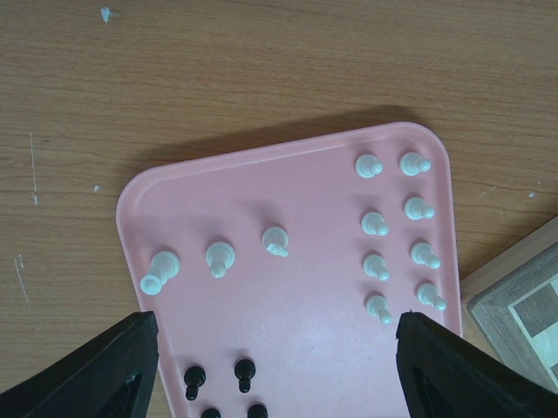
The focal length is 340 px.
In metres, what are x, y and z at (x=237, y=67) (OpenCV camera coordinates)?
(-0.024, -0.092, 0.217)

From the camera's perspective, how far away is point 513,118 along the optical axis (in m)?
0.236

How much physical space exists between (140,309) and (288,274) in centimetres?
10.8

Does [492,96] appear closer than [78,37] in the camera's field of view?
No

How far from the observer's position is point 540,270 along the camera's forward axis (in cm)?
23.1

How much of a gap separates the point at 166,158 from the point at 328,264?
13.2cm

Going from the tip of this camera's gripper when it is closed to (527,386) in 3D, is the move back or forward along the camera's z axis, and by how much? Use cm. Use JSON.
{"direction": "back", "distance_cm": 4.0}

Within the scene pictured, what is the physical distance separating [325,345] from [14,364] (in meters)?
0.227

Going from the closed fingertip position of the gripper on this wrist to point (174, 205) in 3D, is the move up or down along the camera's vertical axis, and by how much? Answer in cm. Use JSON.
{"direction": "up", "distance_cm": 3.8}

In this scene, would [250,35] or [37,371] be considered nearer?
[250,35]

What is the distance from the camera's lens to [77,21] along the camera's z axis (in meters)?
0.205

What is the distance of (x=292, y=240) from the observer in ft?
0.783

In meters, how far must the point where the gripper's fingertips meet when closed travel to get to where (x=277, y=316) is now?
0.159

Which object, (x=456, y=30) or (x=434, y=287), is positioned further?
(x=434, y=287)

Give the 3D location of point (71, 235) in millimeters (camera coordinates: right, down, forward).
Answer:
(-139, 17, 229)

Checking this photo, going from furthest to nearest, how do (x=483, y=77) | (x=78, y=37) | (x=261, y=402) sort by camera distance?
(x=261, y=402), (x=483, y=77), (x=78, y=37)

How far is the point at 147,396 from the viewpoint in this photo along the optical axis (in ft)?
0.291

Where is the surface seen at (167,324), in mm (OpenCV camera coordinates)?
(-77, 81, 243)

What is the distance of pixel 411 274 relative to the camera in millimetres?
249

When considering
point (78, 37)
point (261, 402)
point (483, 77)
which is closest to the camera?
point (78, 37)

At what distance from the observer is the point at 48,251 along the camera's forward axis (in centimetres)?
23.0

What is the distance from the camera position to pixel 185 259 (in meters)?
0.235

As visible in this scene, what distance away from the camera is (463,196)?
9.60 inches

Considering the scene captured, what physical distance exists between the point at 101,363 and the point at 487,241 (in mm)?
267

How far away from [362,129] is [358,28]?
65 millimetres

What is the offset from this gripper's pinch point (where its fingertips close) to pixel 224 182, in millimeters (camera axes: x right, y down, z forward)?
(-35, -53, 132)

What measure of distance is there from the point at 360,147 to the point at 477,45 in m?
0.103
